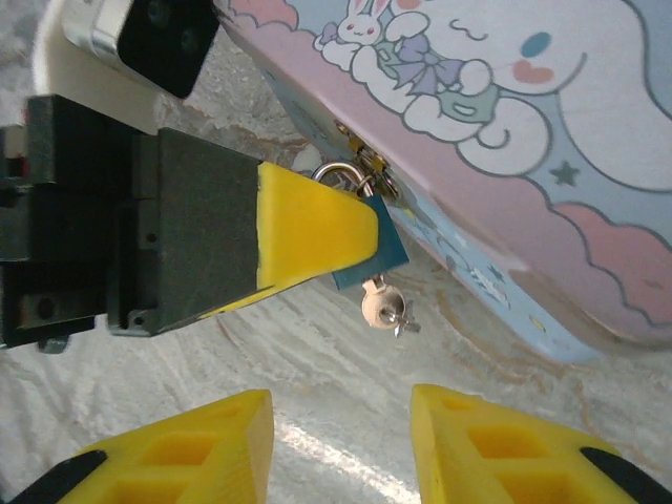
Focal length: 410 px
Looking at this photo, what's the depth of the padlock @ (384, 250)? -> The padlock @ (384, 250) sits 13 cm from the camera.
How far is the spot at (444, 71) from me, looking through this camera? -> Relative to the camera, the spot at (444, 71) sits at a depth of 10 cm.
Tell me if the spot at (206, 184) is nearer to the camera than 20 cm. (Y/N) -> Y
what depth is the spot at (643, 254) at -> Relative to the camera, the spot at (643, 254) sits at a depth of 8 cm.
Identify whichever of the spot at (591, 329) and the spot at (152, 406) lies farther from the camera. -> Comparing the spot at (591, 329) with the spot at (152, 406), the object at greater depth is the spot at (152, 406).
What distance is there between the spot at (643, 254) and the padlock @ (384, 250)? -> The direct distance between the spot at (643, 254) and the padlock @ (384, 250) works out to 7 cm.
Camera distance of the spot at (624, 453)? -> Along the camera's viewing axis, the spot at (624, 453) is 15 cm out.
